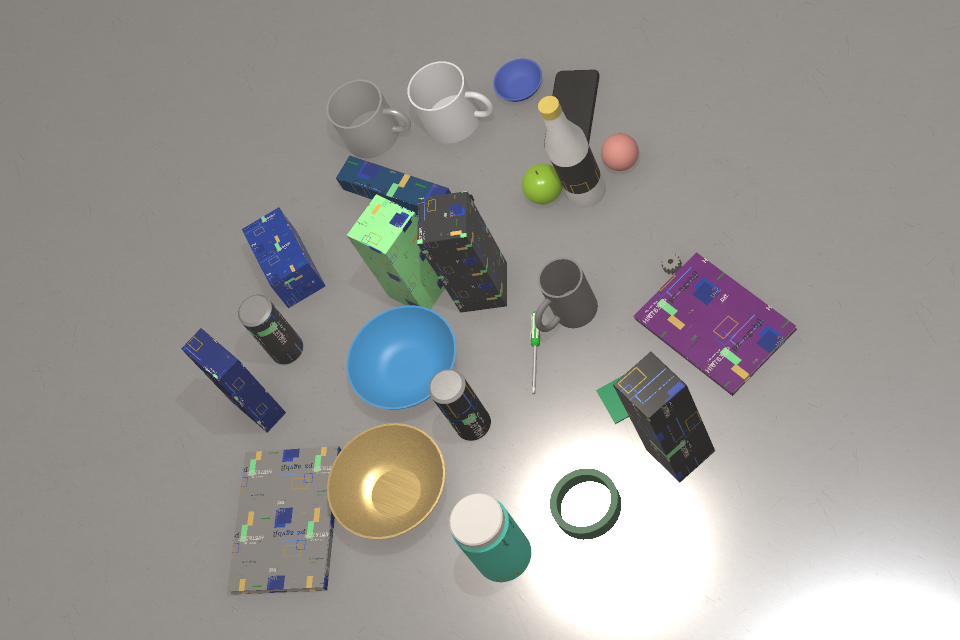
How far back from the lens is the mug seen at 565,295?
2.50m.

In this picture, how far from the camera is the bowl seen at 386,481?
2.54m.

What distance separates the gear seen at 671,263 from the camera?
2.58m.

